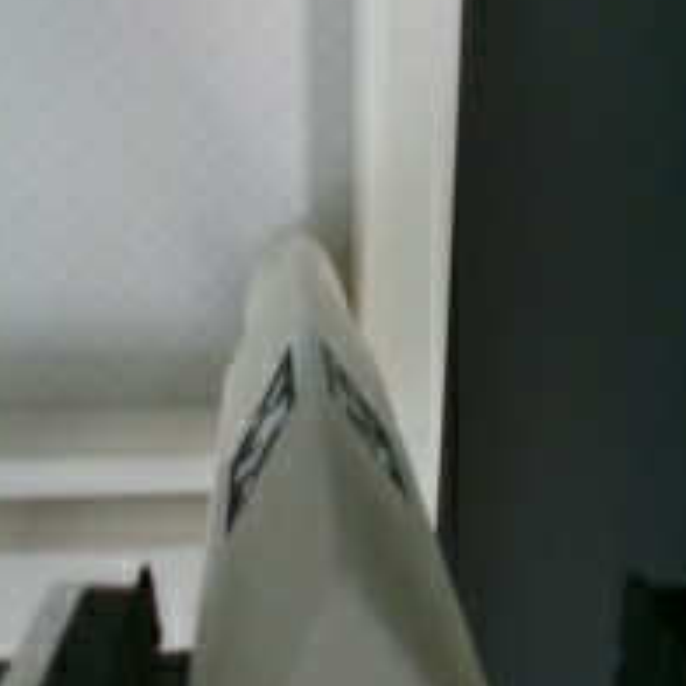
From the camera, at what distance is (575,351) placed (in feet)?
0.685

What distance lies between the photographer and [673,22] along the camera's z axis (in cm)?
19.4

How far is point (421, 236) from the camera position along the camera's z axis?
0.534 ft

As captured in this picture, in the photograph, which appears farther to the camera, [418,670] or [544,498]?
[544,498]

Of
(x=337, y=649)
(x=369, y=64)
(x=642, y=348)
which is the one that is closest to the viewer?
(x=337, y=649)

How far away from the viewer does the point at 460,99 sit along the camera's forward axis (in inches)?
7.39

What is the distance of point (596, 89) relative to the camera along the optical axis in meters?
0.194

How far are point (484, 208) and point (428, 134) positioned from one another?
46 mm

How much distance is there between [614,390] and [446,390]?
6.8 centimetres

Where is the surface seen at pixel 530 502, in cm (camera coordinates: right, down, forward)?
(7.4, 3.5, 21.7)

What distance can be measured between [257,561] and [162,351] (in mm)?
116

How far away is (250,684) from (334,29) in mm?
134

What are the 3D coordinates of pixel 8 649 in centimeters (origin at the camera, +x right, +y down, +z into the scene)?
(-10.2, 5.2, 17.1)

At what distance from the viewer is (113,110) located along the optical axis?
173mm

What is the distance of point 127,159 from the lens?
17.6cm

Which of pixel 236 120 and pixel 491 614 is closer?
pixel 236 120

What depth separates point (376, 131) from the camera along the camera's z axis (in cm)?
15.7

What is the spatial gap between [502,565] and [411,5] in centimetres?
13.1

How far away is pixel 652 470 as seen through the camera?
0.728 feet

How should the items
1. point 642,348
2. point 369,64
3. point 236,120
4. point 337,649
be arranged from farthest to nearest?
point 642,348, point 236,120, point 369,64, point 337,649

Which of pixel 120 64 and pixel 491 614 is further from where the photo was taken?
pixel 491 614

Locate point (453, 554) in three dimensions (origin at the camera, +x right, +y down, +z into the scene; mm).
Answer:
(43, 47, 216)

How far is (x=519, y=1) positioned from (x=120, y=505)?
157mm
